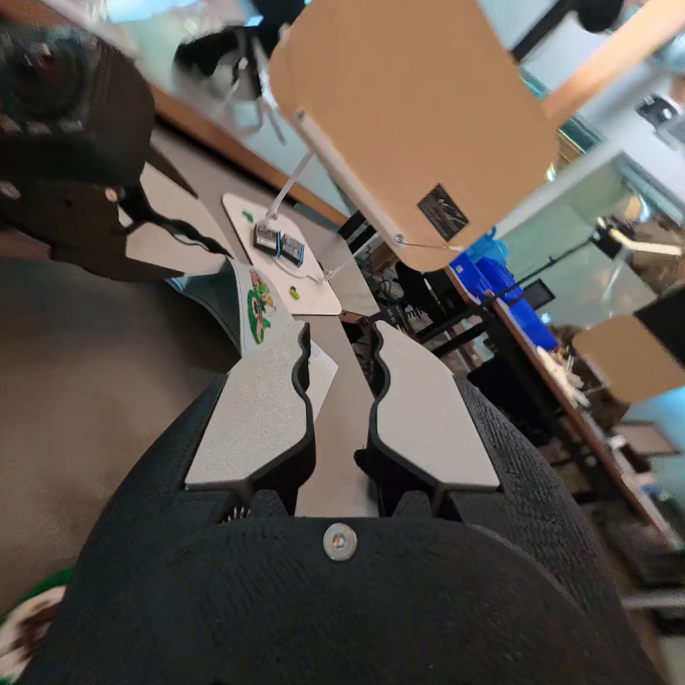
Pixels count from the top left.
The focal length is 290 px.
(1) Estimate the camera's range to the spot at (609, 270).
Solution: Approx. 291.3 centimeters.
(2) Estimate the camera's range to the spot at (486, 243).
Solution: Approx. 186.8 centimeters.
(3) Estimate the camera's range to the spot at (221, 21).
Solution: Approx. 38.7 centimeters.
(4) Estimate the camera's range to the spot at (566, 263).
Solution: Approx. 311.2 centimeters.
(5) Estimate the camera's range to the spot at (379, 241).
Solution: Approx. 348.8 centimeters.
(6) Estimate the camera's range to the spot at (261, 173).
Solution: Approx. 53.4 centimeters.
